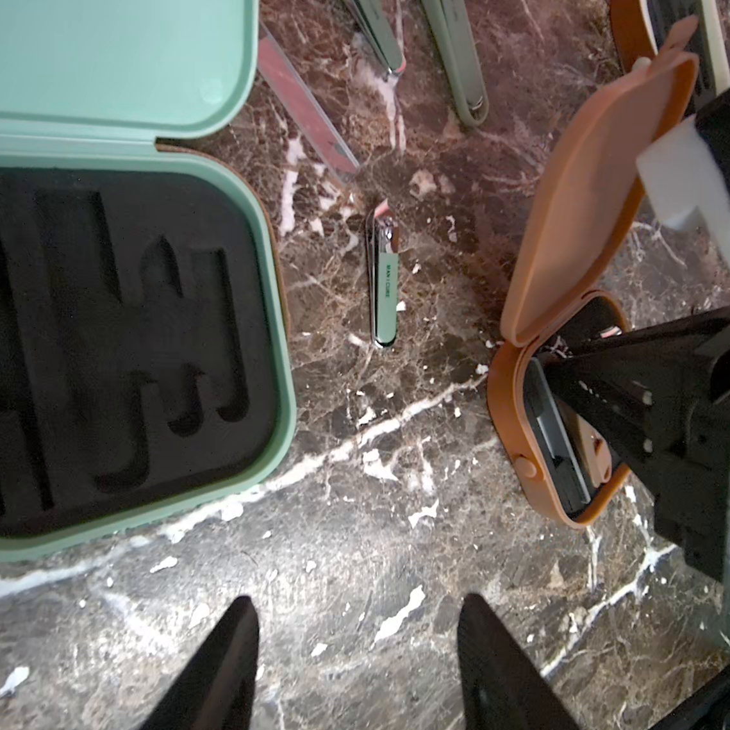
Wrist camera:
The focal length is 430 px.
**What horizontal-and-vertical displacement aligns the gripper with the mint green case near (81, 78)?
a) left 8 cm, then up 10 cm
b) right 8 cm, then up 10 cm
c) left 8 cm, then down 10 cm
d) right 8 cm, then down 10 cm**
a

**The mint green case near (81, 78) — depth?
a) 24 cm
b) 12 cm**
b

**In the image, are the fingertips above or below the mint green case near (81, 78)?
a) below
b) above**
a

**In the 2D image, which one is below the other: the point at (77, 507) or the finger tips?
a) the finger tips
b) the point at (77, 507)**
a

